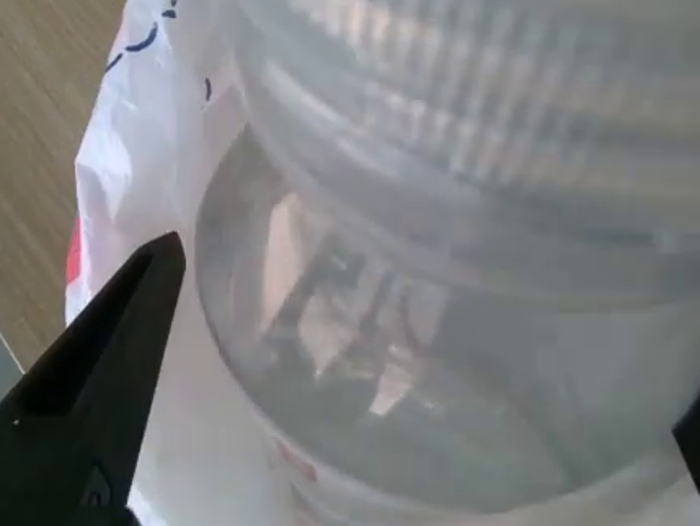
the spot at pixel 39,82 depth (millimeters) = 288
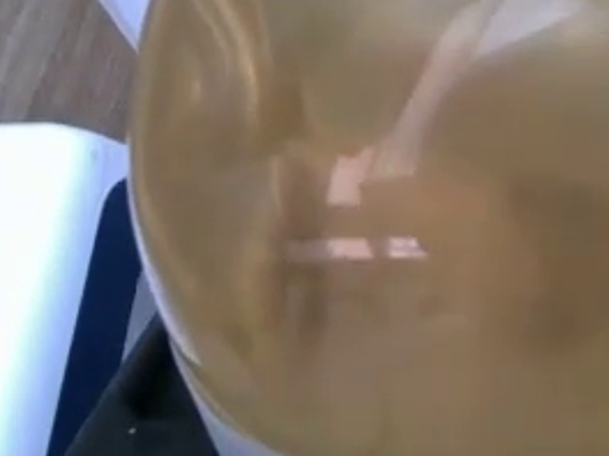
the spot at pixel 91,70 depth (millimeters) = 228
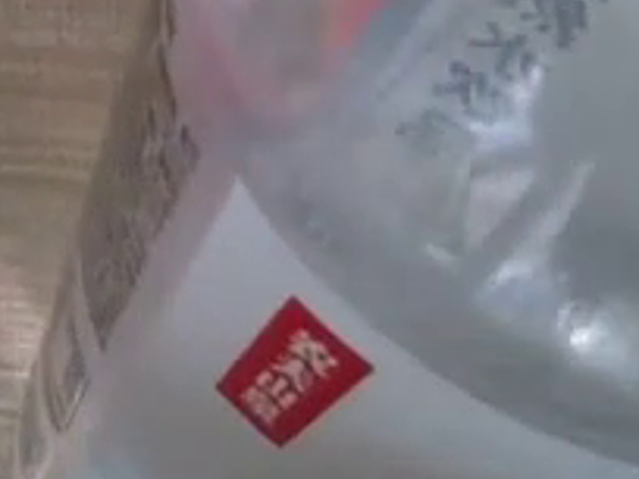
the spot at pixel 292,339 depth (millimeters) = 65
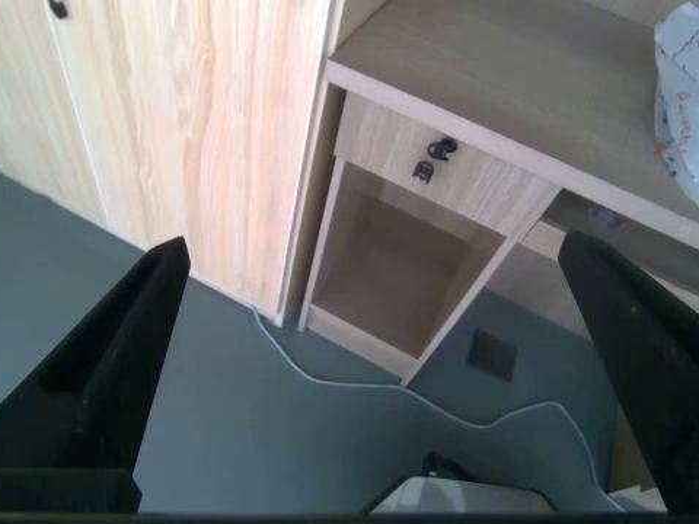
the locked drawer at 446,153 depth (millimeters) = 604
